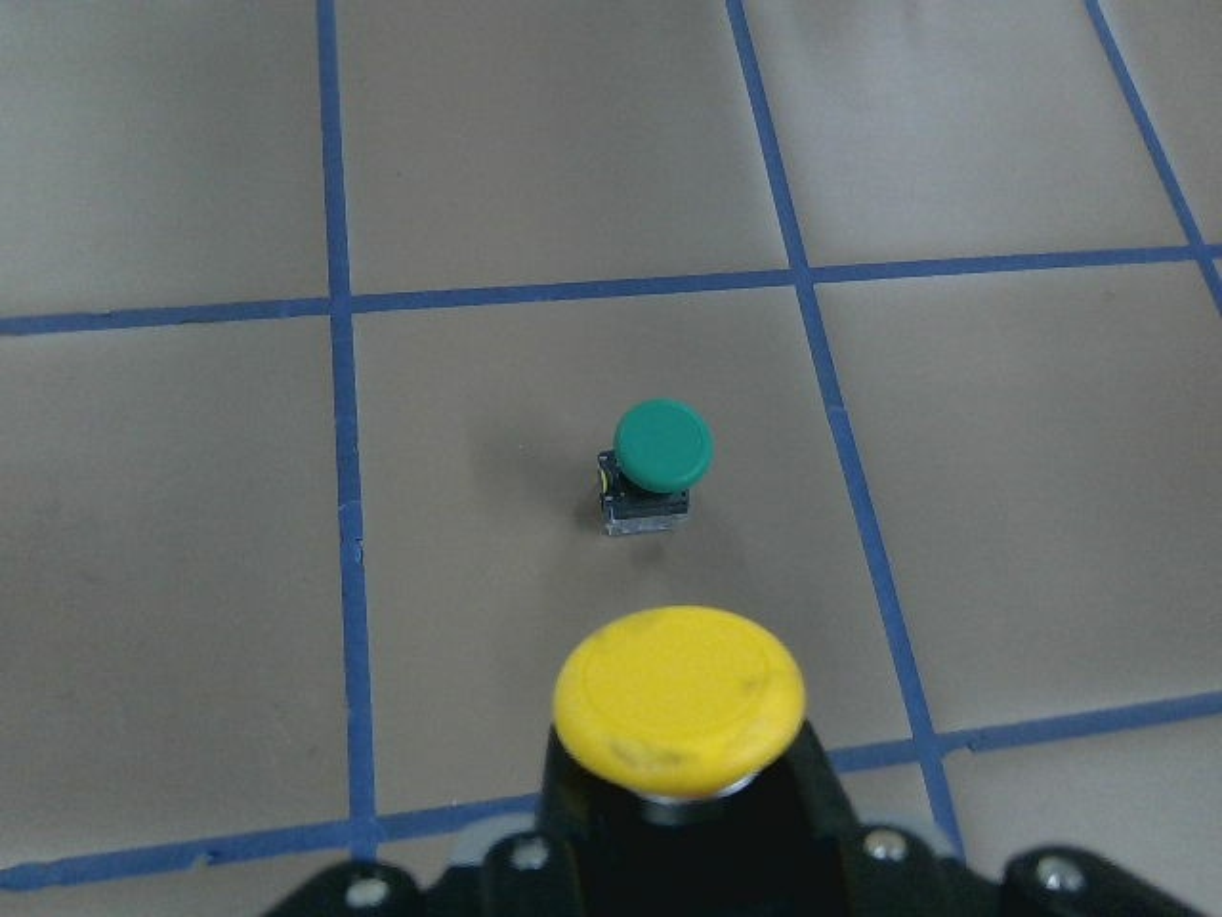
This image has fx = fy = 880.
With the gripper opened to 7.6 centimetres, will the yellow cap fit between the fingers?
yes

which is deeper the yellow cap or the green-capped button
the green-capped button

Is the breadth of the green-capped button smaller than 2.1 centimetres?
no

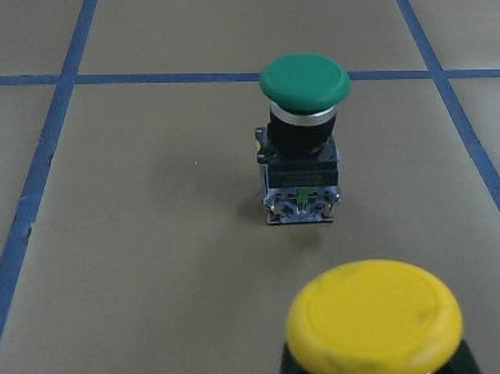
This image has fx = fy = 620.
which is deeper the yellow cap or the green-capped button
the green-capped button

